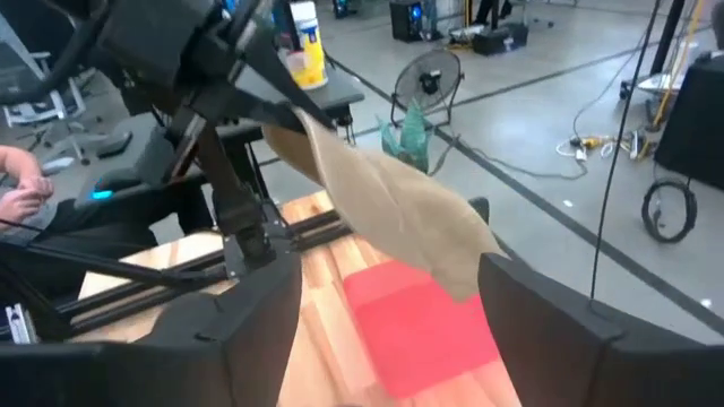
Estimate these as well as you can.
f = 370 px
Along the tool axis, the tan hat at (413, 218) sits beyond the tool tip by 15.7cm.
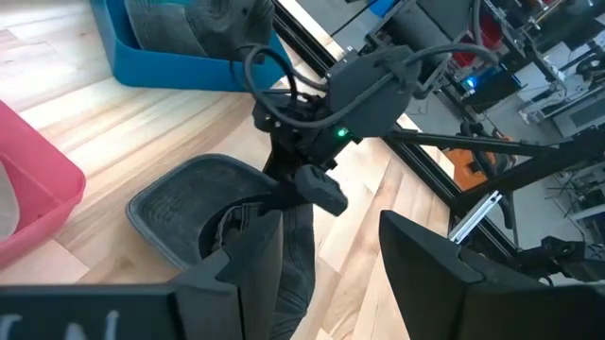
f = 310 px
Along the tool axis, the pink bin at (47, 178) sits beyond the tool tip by 15.6cm.
